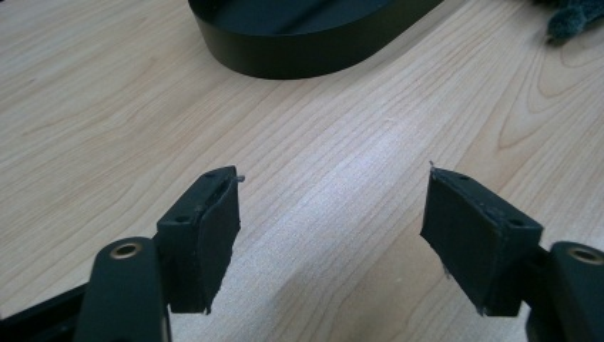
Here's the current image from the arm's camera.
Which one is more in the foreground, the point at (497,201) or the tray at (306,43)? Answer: The point at (497,201).
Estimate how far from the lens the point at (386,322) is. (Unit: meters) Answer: About 0.114 m.
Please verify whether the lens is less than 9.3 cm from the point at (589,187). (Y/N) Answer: N.
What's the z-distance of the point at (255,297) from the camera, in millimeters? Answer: About 125 mm.
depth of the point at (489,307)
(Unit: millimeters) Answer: About 71 mm.
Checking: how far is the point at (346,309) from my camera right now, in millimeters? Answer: About 118 mm.
